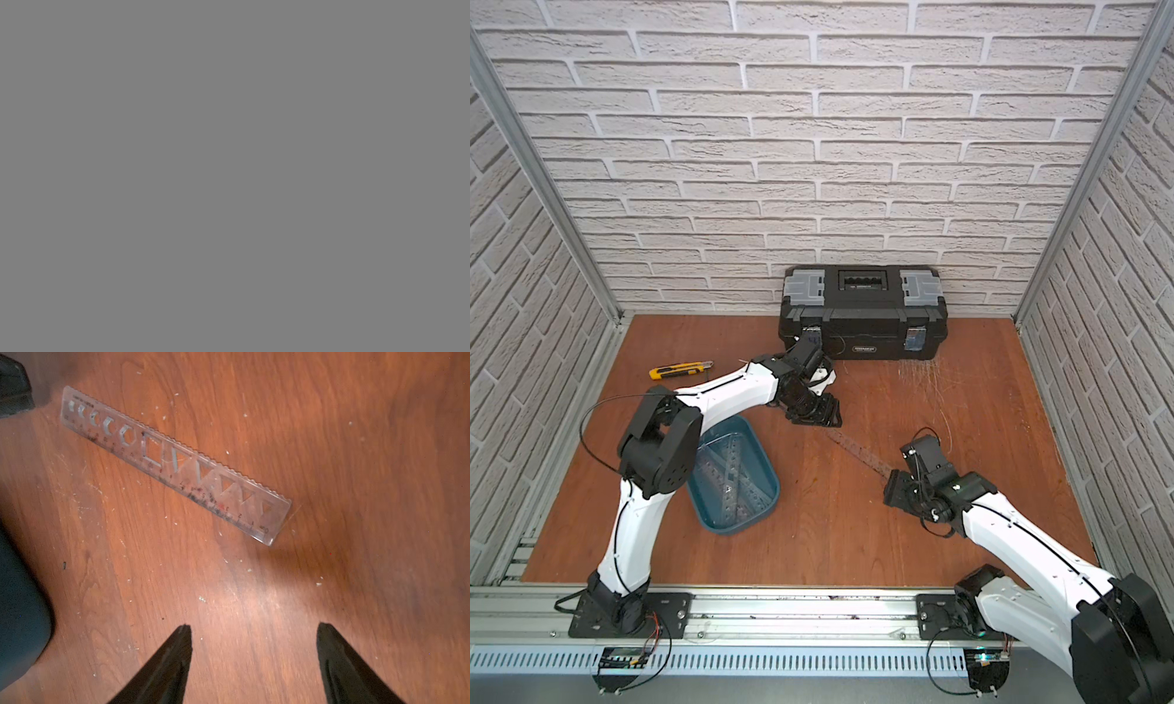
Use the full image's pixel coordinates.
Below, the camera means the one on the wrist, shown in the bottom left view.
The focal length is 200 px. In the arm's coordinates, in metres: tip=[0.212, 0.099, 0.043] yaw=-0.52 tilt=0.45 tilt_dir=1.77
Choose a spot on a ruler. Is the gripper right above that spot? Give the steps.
Ruler: pixel (176, 464)
Going straight down, the gripper lands at: (276, 603)
Error right in the image ≈ -0.073 m
Error up in the image ≈ 0.084 m
Image right, in the arm's axes = (cos(yaw), sin(yaw)) = (cos(-0.52), sin(-0.52)) = (0.868, -0.497)
Image up, in the arm's axes = (-sin(yaw), cos(yaw)) = (0.497, 0.868)
Move = error right · image right + error up · image up = -0.073 · (0.868, -0.497) + 0.084 · (0.497, 0.868) = (-0.022, 0.109) m
Goal = tip + move = (0.212, 0.099) + (-0.022, 0.109) = (0.190, 0.208) m
Distance to move = √((-0.022)² + 0.109²) = 0.111 m
Lined up (within 0.02 m)? 0.111 ≥ 0.02, so no
